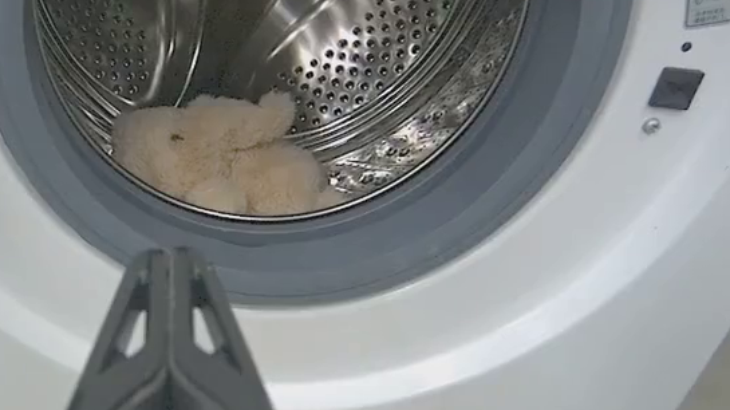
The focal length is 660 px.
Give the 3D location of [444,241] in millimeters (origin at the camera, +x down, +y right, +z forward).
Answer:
(23, 45, 427)

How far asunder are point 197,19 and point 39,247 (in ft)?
1.266

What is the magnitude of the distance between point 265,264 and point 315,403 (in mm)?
108

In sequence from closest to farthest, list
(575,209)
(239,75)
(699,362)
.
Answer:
(575,209) < (699,362) < (239,75)

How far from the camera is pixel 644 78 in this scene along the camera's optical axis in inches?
15.71

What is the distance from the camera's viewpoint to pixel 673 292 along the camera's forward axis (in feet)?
1.487

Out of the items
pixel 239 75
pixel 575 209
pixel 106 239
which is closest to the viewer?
pixel 106 239

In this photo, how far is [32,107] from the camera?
333 mm

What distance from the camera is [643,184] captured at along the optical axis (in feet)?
1.420

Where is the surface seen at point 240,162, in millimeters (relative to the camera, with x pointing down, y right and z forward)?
(-36, -106, 551)

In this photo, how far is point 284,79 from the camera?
0.737 m

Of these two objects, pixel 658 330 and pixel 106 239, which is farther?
pixel 658 330

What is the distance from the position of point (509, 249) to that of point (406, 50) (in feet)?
1.231

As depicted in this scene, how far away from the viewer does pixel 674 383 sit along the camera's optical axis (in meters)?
0.500

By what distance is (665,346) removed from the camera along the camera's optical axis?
47.8 cm

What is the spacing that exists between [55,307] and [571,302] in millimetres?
333

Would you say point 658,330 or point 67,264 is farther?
point 658,330

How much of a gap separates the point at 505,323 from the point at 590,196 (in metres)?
0.098

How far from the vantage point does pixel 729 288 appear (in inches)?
18.11

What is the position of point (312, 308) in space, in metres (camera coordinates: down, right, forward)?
(0.070, -0.036, 0.440)

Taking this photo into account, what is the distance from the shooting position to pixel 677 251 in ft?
1.433

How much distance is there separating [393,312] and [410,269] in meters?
0.034

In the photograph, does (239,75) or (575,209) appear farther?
(239,75)
